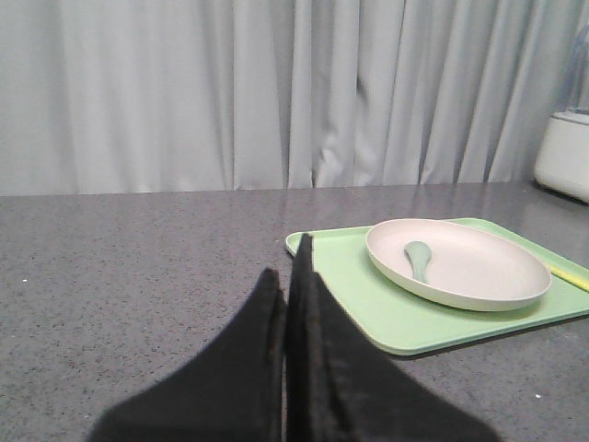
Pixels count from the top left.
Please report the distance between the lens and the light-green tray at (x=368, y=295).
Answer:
0.522 m
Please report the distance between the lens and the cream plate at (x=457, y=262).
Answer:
0.617 m
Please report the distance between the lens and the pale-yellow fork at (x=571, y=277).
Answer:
0.607 m
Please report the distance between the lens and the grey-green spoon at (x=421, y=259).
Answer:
0.592 m
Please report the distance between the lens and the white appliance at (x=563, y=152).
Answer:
0.993 m
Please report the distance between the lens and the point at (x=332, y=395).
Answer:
0.068 m
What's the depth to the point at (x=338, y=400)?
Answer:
0.065 m
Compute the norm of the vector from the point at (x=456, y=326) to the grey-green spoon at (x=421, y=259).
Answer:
0.127 m
